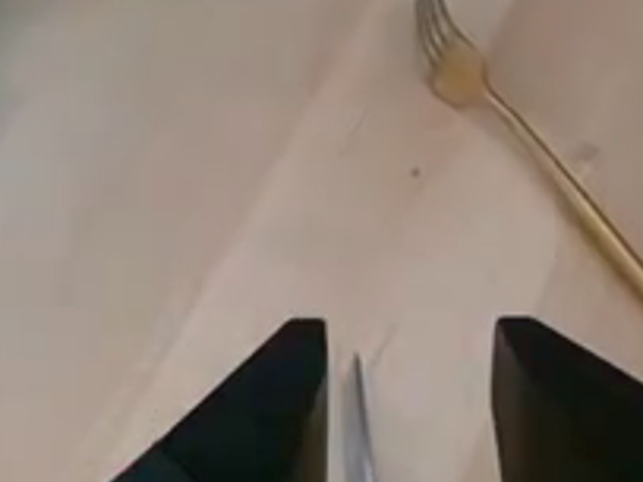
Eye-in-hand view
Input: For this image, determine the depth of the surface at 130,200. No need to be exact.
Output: 0.34 m
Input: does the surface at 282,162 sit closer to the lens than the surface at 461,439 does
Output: no
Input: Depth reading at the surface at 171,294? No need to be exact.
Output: 0.32 m
